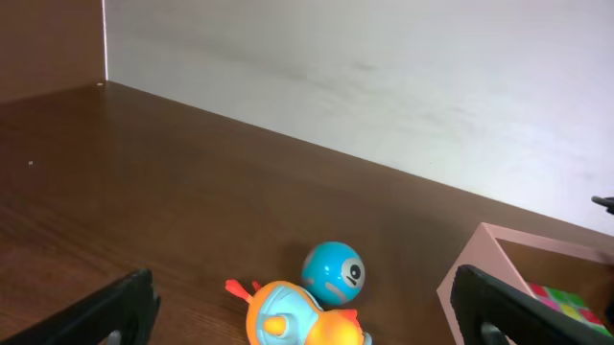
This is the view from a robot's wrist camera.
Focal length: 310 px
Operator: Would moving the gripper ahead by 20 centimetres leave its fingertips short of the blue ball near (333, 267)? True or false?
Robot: False
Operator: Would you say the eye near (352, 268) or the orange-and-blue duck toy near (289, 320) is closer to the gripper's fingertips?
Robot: The orange-and-blue duck toy
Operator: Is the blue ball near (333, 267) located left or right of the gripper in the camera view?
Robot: Right
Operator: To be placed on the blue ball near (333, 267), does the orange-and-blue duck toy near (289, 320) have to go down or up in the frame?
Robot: Up
